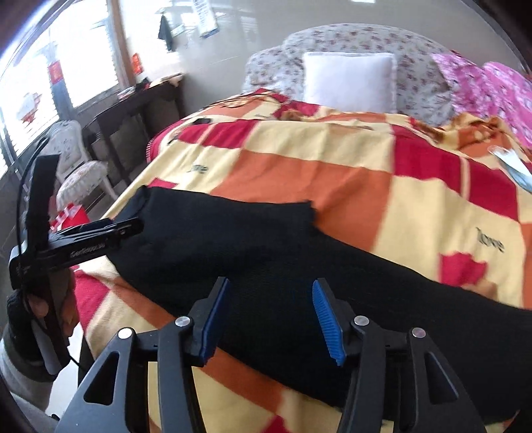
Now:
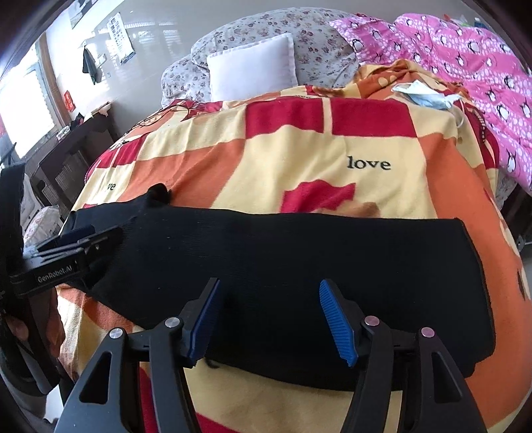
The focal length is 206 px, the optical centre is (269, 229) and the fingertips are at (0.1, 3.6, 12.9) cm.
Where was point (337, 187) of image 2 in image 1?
[476, 263]
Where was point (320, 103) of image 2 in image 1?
[459, 163]
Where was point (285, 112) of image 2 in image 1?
[436, 163]
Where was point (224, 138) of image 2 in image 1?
[368, 164]
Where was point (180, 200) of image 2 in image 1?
[330, 228]
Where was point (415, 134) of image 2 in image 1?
[518, 218]
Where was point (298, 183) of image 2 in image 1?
[451, 251]
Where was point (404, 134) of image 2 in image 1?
[511, 217]
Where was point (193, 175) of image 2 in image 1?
[338, 198]
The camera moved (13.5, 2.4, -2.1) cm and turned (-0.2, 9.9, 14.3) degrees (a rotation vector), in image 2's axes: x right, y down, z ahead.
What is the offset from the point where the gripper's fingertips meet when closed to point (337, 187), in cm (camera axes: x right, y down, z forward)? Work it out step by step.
Match in image 1: (476, 263)
Lens distortion: too large to triangulate
Estimated depth ≈ 18.9 cm
Right of the camera ≈ 6.6 cm
Down from the camera ≈ -4.0 cm
Offset = (right, down, depth) − fingertips = (6.6, -4.0, 18.9) − (0.1, 3.6, 12.9) = (6.5, -7.6, 6.0) cm
If I closed now, would that point be between the fingertips? no
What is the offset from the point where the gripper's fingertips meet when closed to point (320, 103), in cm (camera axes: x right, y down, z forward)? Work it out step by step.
Match in image 1: (459, 163)
Lens distortion: too large to triangulate
Estimated depth ≈ 24.7 cm
Right of the camera ≈ 7.2 cm
Down from the camera ≈ -17.9 cm
Offset = (right, down, depth) − fingertips = (7.2, -17.9, 24.7) − (0.1, 3.6, 12.9) = (7.1, -21.5, 11.8) cm
If I closed now, would that point be between the fingertips? no
